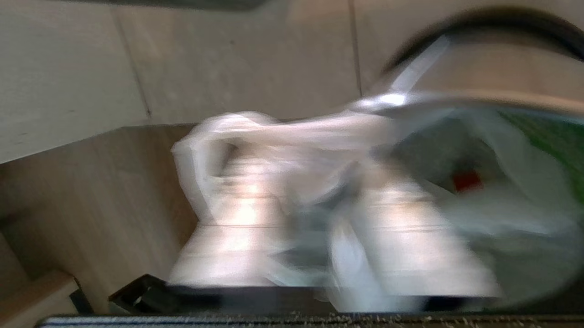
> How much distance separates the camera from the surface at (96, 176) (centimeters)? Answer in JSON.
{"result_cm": 99.2}
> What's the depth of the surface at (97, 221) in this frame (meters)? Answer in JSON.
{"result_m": 1.127}
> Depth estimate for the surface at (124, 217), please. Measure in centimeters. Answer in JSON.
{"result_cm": 100.4}
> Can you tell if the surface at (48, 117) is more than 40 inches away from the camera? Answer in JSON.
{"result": false}
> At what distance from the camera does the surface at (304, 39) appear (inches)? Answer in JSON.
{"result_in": 17.8}
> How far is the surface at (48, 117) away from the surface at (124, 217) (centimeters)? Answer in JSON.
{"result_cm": 53.9}
